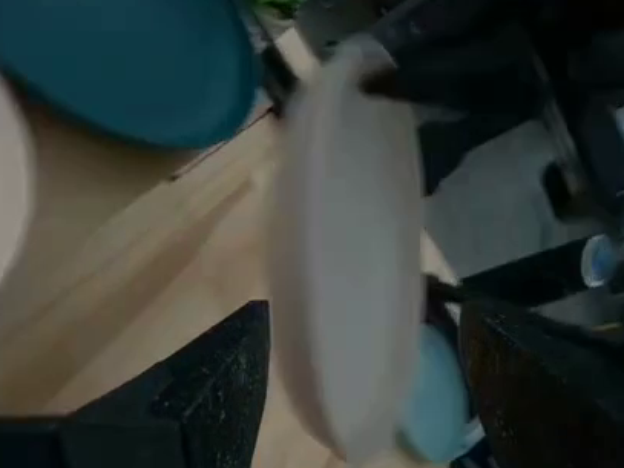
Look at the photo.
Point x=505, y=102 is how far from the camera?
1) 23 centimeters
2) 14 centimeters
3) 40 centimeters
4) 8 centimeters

1)

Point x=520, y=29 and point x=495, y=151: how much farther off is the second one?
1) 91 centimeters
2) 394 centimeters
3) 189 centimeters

2)

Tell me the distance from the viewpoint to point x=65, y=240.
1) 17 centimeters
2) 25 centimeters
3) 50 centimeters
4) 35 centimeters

2)

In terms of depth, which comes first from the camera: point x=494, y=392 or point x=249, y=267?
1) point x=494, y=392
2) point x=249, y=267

1)

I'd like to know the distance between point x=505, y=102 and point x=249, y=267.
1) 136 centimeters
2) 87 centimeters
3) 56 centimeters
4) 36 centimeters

4)

